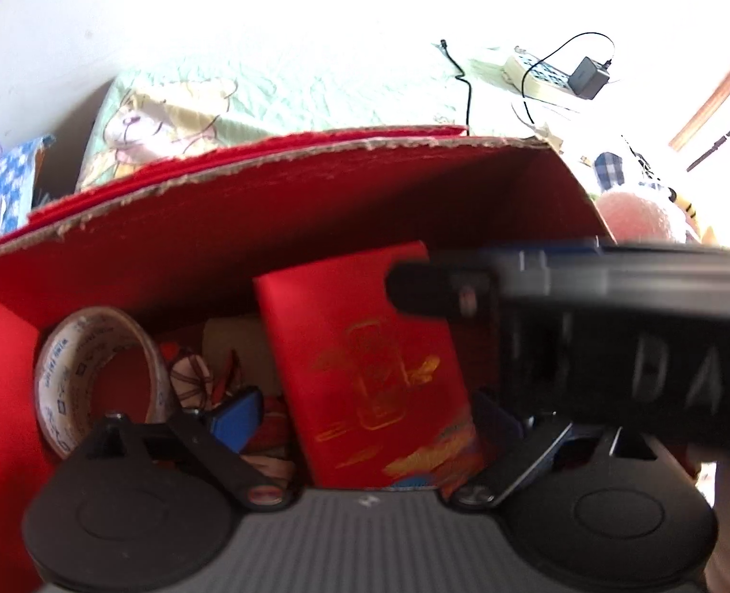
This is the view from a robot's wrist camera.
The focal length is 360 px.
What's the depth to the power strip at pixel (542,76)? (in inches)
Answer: 16.3 inches.
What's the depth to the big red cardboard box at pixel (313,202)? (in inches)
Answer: 5.7 inches.
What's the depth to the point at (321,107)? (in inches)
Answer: 12.8 inches.
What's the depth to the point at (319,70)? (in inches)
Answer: 14.1 inches.
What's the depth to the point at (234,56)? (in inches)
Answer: 13.8 inches.
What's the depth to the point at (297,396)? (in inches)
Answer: 4.7 inches.
